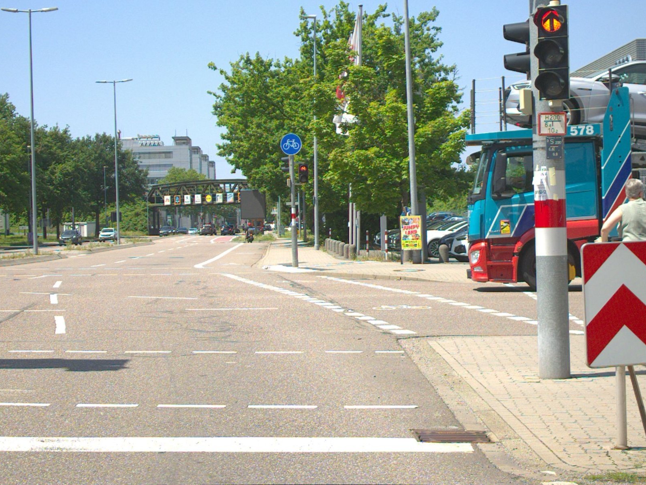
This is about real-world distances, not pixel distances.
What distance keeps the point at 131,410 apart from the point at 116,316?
9.57 meters

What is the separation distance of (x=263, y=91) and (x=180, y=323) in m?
53.8

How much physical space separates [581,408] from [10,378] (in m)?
5.16

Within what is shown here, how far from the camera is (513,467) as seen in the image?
8370 mm

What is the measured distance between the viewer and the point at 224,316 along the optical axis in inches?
786

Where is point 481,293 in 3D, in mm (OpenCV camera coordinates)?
(2843, 905, 24757)

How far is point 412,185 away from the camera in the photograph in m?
40.6

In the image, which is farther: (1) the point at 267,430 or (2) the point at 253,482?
(1) the point at 267,430

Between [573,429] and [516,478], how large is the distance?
5.38 ft

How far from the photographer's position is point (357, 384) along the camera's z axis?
12.4m

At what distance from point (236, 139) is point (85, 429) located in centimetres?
6265

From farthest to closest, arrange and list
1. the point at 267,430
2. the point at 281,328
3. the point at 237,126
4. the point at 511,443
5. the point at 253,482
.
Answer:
1. the point at 237,126
2. the point at 281,328
3. the point at 267,430
4. the point at 511,443
5. the point at 253,482

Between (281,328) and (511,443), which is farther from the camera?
(281,328)

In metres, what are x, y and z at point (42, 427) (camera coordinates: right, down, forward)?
(-1.96, 1.29, 9.68)

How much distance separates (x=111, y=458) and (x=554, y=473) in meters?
2.74

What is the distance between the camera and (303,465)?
27.3 feet

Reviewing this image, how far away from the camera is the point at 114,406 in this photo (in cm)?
1090

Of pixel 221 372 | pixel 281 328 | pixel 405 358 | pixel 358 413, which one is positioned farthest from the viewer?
pixel 281 328

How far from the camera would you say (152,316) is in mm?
20070

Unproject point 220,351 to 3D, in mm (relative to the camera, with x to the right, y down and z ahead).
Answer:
(-1118, 1177, 15067)

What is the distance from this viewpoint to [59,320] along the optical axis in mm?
19146

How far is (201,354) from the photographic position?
14650mm

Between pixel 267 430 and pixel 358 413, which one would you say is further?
pixel 358 413
